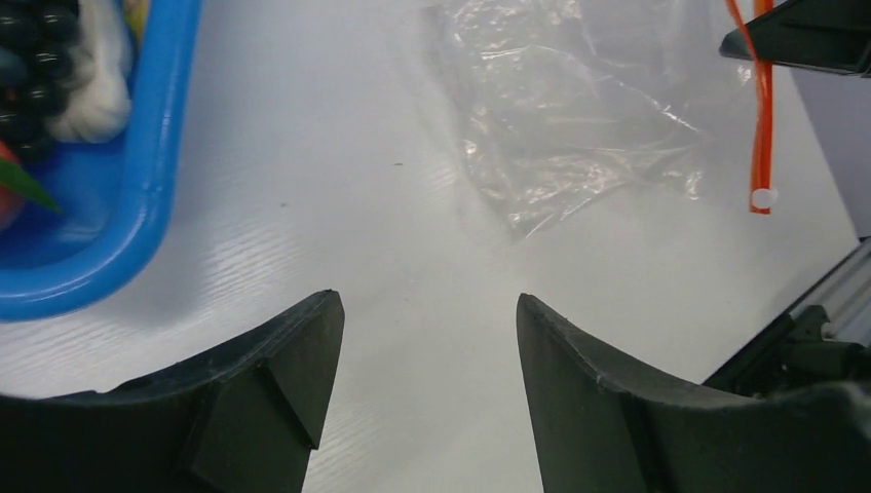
The blue bin @ (74,236) appears at a camera distance of 24.6 cm.
Seen from the wrist camera, the blue bin @ (74,236) is offset from the fingertips by 20.1 cm to the left.
